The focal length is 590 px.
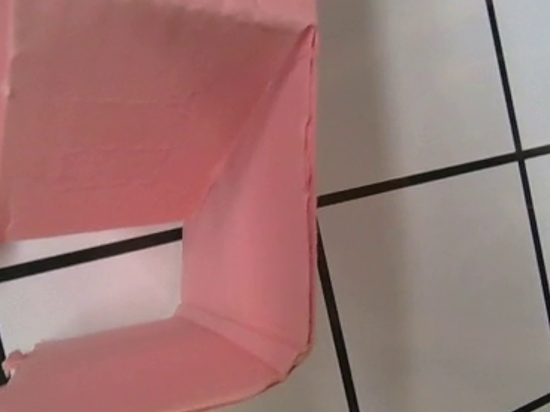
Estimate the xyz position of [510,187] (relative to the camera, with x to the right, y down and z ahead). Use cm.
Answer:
(9.4, -0.7, 23.5)

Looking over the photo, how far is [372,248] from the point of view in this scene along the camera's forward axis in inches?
8.07

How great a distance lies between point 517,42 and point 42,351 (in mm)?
212

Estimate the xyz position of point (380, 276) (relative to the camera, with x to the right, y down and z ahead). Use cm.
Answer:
(3.7, 2.5, 20.5)

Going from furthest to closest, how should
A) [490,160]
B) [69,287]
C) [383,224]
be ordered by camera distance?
[490,160], [383,224], [69,287]

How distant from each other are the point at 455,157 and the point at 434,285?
50 millimetres

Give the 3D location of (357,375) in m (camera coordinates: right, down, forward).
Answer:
(0.028, 0.058, 0.198)

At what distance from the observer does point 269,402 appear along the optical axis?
18.3 centimetres

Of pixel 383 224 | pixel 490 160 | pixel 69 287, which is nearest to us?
pixel 69 287

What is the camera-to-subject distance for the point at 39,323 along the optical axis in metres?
0.159

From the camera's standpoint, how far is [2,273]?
0.512 feet

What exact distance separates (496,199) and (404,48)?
0.227 ft

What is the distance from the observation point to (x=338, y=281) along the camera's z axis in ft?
0.650

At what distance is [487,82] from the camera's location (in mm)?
234

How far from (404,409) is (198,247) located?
100 millimetres

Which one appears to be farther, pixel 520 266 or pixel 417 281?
pixel 520 266

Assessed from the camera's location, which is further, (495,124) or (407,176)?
(495,124)

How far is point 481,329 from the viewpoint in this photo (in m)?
0.222

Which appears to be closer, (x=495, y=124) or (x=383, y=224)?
(x=383, y=224)

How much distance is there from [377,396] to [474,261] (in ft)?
0.213

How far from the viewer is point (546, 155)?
0.803 feet

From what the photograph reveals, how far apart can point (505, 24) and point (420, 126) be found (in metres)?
0.064

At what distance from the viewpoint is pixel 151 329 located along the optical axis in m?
0.167
